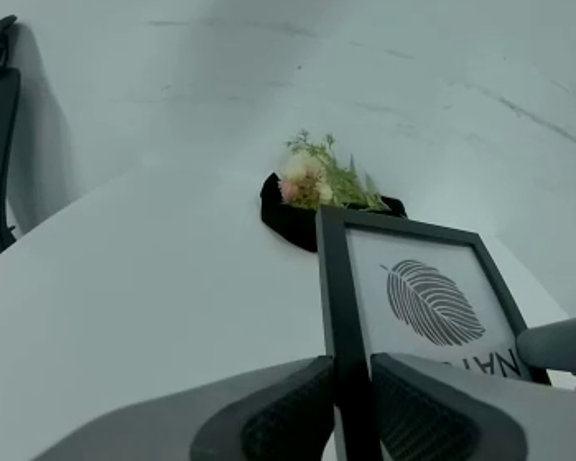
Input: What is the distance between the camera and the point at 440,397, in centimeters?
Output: ~6.0 cm
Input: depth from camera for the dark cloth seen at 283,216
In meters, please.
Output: ~0.387 m
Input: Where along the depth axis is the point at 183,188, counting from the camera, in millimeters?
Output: ~477 mm
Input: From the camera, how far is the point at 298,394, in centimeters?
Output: ~7.7 cm
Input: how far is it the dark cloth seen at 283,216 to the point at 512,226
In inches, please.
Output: ~23.2 in
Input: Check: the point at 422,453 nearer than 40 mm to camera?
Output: no
